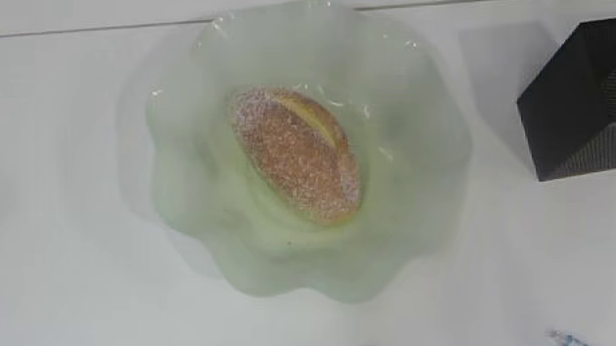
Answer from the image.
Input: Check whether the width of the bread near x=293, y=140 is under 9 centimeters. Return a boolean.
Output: True
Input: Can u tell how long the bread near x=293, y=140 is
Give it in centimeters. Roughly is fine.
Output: 12 centimeters, roughly.
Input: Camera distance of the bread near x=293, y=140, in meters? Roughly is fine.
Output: Roughly 0.43 meters from the viewpoint.
